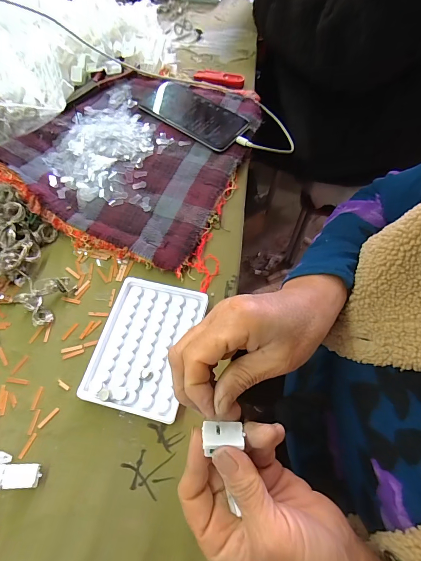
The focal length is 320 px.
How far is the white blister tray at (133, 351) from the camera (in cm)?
32.6
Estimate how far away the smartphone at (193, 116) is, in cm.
47.4
